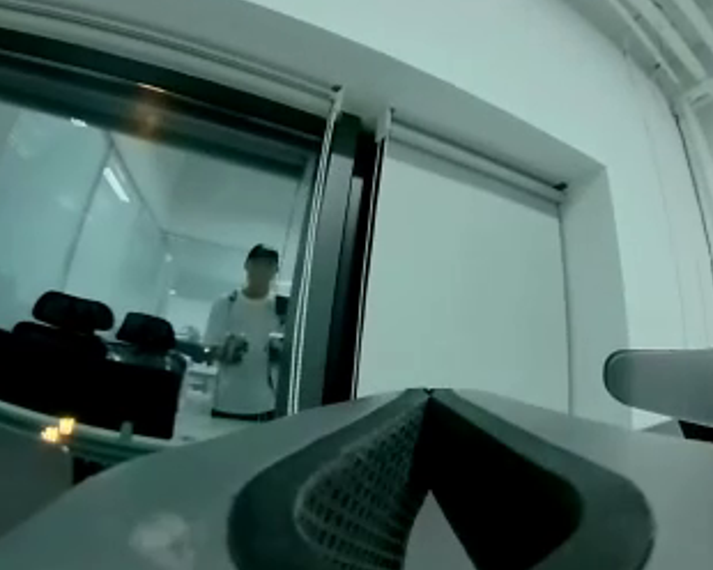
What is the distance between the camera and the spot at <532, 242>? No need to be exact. It's about 39 inches away.
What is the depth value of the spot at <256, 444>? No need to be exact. It's about 3 inches away.
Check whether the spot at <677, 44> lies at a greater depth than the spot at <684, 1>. Yes.
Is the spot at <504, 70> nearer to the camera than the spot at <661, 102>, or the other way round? I'd say the spot at <504, 70>.
